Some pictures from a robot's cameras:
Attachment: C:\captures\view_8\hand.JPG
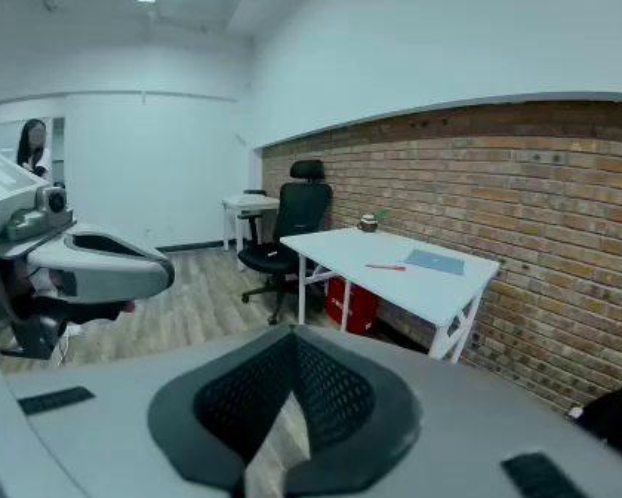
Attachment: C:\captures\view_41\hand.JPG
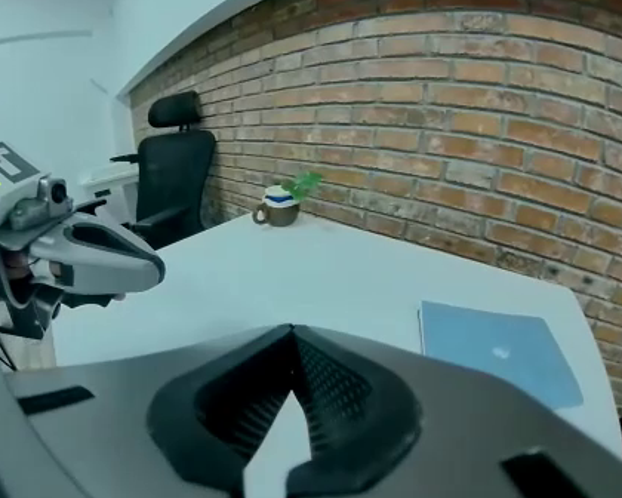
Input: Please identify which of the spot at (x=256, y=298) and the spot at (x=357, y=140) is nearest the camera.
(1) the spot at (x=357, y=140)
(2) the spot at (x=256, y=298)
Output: (2) the spot at (x=256, y=298)
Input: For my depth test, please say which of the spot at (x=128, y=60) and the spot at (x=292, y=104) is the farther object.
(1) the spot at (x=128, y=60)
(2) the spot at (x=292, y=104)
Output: (1) the spot at (x=128, y=60)
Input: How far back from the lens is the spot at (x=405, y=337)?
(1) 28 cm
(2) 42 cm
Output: (1) 28 cm
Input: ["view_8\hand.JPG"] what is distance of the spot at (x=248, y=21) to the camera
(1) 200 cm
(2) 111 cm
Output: (1) 200 cm
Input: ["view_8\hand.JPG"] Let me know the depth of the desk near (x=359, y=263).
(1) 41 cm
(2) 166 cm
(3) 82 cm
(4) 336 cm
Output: (3) 82 cm
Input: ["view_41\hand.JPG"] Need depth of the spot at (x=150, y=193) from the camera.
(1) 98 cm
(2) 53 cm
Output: (1) 98 cm
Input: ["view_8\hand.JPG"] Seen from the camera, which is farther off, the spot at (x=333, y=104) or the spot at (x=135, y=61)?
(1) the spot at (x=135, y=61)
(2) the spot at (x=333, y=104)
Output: (1) the spot at (x=135, y=61)
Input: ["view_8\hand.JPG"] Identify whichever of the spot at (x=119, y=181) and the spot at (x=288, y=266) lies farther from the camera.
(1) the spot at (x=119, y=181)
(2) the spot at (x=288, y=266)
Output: (1) the spot at (x=119, y=181)
